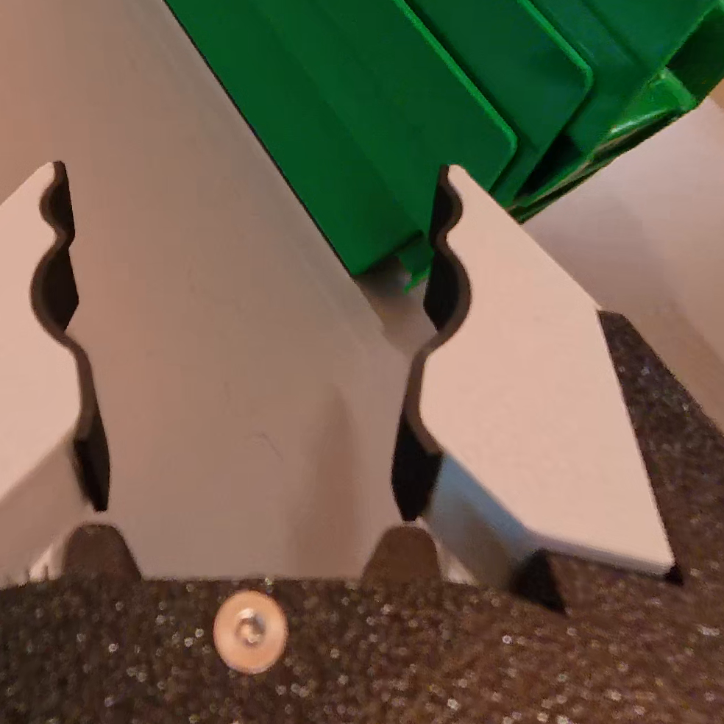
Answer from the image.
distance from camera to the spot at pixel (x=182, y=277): 21.3 cm
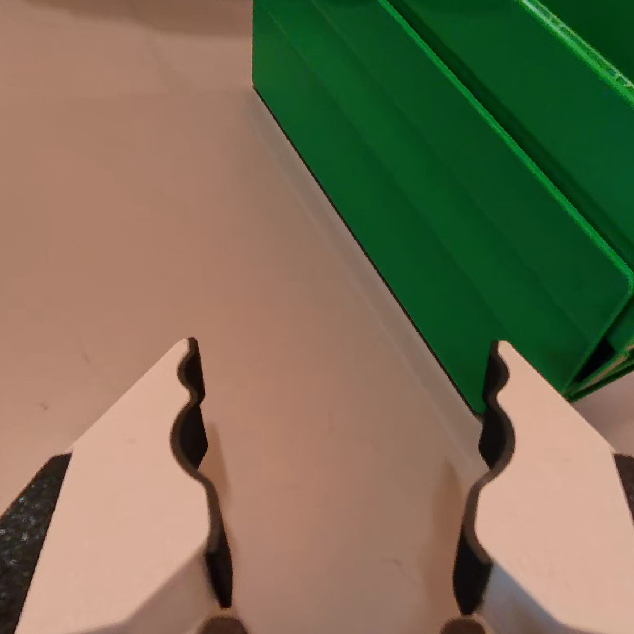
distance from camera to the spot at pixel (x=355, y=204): 25.9 cm
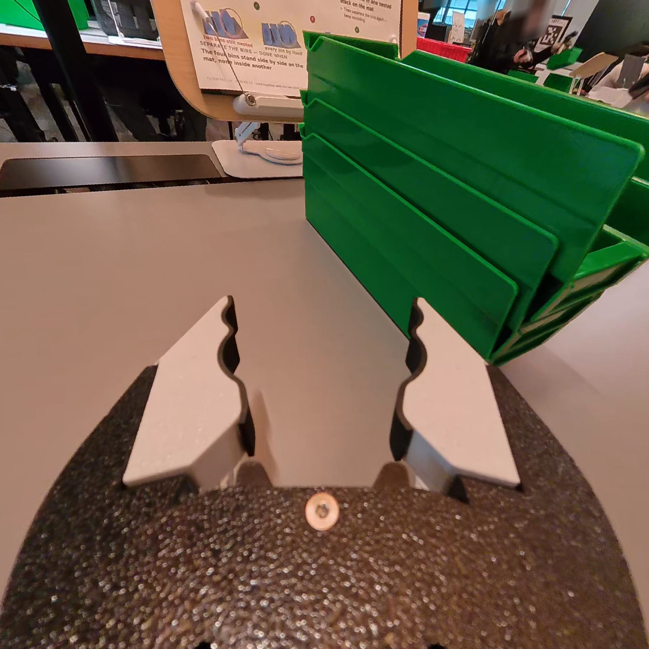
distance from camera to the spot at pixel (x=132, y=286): 24.3 cm
